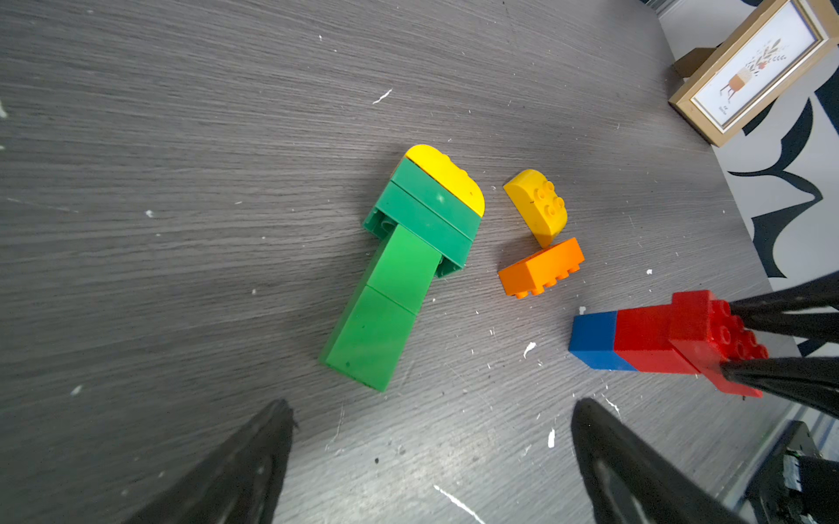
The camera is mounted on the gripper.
[request] Can you estimate how long the orange brick at (534, 274) is (meters)?
[reply] 0.067 meters
[request] Give your best guess for how wide the orange brick at (534, 274) is. (in meters)
[reply] 0.025 meters
